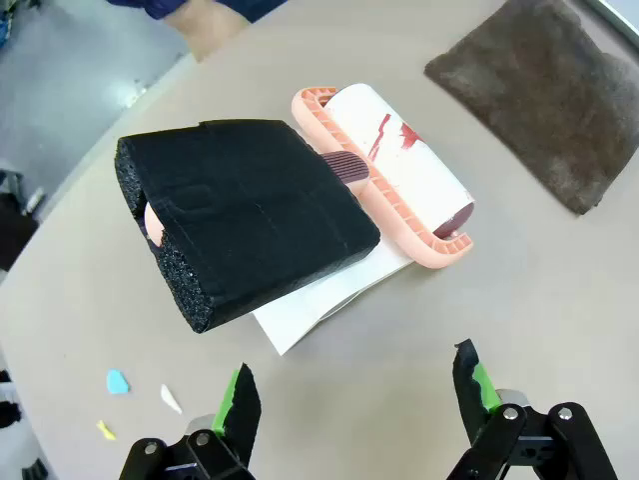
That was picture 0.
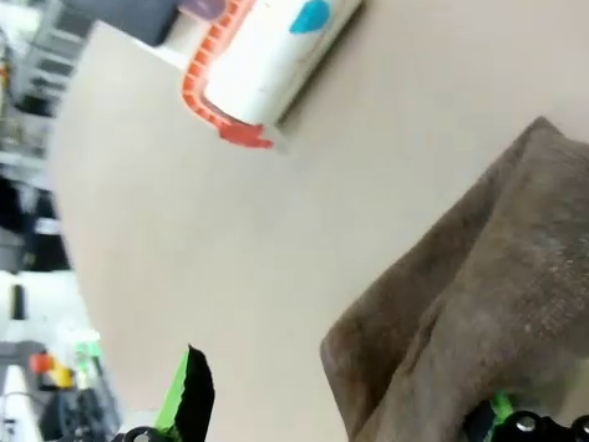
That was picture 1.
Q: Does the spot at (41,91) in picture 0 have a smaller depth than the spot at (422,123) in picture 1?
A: No
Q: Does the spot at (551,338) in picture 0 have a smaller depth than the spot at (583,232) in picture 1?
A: No
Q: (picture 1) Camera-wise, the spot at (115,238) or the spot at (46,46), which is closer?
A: spot at (115,238)
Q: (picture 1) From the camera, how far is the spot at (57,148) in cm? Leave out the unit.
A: 64.4
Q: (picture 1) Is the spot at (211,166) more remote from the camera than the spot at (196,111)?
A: Yes
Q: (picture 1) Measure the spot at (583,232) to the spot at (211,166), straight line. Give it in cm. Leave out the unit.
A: 28.5
